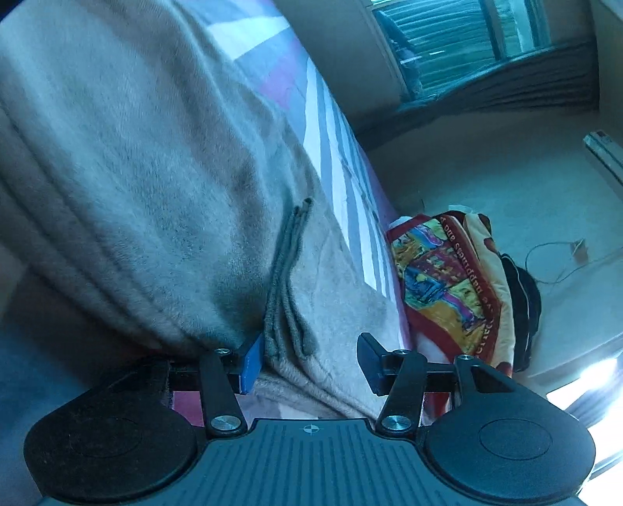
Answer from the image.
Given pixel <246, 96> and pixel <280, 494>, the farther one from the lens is pixel <246, 96>.
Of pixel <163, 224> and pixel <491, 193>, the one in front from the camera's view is pixel <163, 224>.
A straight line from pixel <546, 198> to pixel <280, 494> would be 2.026 meters long.
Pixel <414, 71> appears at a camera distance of 1.702 meters.
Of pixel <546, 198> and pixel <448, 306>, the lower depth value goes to pixel <448, 306>.
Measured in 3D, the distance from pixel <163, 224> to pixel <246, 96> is 0.145 meters.
